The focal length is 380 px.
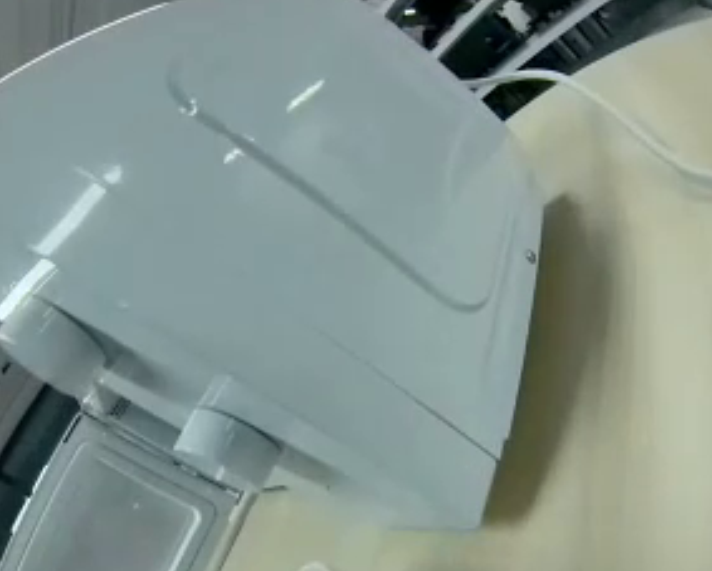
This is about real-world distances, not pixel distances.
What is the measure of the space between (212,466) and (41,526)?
0.441 metres

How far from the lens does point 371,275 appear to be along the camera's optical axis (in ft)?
0.484

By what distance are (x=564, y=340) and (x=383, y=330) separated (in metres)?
0.112

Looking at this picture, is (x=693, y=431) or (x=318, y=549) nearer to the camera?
(x=693, y=431)

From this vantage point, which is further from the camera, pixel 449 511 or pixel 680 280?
pixel 680 280

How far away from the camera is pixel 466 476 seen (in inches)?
5.06

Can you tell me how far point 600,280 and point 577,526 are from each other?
0.454 ft

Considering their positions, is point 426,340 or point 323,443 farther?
point 426,340

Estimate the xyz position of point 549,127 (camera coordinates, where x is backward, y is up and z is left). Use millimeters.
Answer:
(-439, 198, -220)

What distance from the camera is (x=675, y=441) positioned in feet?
0.336

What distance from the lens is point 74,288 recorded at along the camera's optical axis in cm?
10.1

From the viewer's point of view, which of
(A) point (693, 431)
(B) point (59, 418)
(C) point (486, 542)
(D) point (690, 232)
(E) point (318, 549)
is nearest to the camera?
(A) point (693, 431)

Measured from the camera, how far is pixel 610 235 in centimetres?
21.6

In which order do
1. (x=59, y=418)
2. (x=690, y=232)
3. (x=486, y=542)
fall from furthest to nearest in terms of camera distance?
(x=59, y=418) > (x=690, y=232) > (x=486, y=542)

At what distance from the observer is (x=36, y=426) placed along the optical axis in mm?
3375

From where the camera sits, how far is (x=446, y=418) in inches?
5.31

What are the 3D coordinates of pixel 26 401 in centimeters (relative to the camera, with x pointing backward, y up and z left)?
(-328.7, -95.2, 357.0)

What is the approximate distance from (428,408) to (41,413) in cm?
502.3

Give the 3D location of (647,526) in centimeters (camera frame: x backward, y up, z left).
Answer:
(-8.8, -7.1, -9.7)

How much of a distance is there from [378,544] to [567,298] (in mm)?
187

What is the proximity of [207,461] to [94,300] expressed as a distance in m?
0.065

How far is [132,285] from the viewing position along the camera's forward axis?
0.104 m

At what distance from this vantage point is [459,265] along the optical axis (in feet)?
0.581
